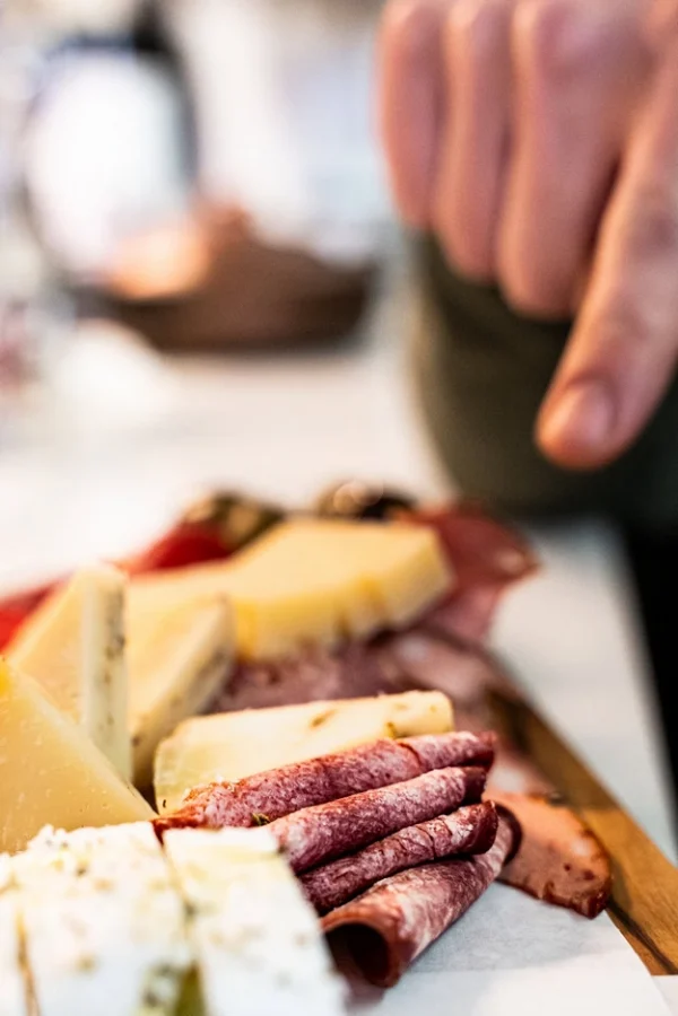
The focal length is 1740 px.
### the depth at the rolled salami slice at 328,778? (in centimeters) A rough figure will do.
roughly 38 cm

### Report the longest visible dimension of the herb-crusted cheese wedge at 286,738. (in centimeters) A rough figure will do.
roughly 7 cm

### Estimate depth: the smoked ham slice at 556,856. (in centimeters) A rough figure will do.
roughly 40 cm

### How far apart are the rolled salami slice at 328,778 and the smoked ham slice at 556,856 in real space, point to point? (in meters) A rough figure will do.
roughly 0.06 m

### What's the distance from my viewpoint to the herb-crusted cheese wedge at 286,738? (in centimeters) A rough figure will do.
roughly 41 cm

